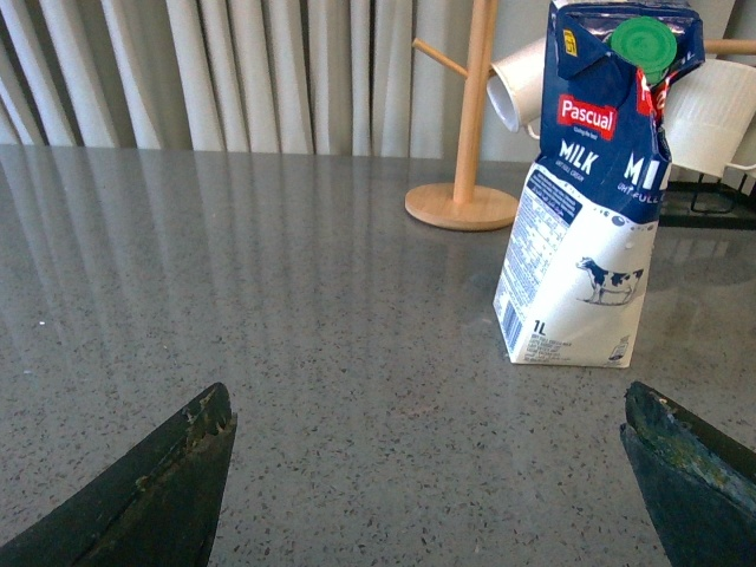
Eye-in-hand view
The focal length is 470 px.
**Question:** Report the distance the green cap lies ahead of the fingertips along the gripper's heading. Answer in cm.
**Answer:** 16.4 cm

**Question:** Left/right offset of the green cap with respect to the end effector in cm?
**Answer:** right by 11.3 cm

**Question:** What is the vertical displacement of the green cap from the gripper axis in the tool frame in cm?
**Answer:** up by 6.0 cm

